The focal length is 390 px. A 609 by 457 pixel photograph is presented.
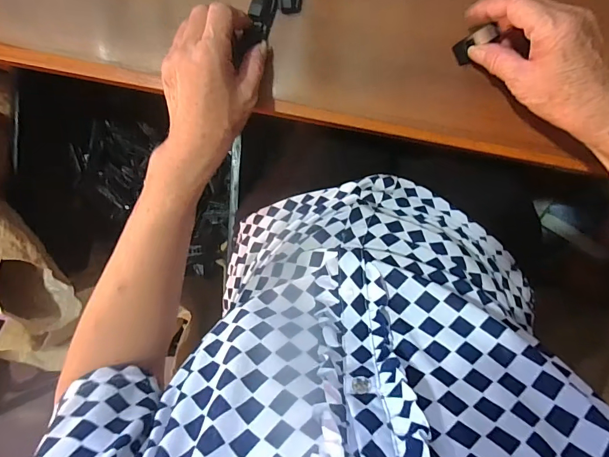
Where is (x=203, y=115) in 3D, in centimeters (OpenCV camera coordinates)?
(-8.0, -9.1, 29.9)

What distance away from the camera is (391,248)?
35.8 cm

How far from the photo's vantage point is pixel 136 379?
1.036 feet

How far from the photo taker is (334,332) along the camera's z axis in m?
0.291

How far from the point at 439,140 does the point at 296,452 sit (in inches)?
10.84

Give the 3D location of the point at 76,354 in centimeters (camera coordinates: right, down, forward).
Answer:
(-18.3, 9.9, 32.3)

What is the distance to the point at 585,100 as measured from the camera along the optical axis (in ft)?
0.872

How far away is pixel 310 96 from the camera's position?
0.350 m

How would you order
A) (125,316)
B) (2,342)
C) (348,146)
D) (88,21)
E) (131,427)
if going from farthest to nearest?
1. (2,342)
2. (348,146)
3. (88,21)
4. (125,316)
5. (131,427)

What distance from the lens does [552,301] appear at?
31.53 inches

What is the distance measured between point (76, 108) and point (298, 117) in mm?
635

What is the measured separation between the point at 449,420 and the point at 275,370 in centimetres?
10.9

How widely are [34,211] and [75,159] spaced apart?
0.129 m

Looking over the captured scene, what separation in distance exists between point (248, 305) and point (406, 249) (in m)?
0.149

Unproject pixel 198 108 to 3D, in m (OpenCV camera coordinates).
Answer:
(-0.083, -0.096, 0.297)

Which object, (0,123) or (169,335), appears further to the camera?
(0,123)

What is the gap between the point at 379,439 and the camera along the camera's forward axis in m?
0.212

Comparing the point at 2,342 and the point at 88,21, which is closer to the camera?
the point at 88,21

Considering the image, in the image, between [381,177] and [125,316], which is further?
[381,177]

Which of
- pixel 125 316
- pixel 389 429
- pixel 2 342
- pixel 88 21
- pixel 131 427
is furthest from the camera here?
pixel 2 342

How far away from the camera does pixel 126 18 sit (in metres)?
0.360

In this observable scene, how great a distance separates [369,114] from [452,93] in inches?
3.07

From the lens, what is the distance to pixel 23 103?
67.8 cm
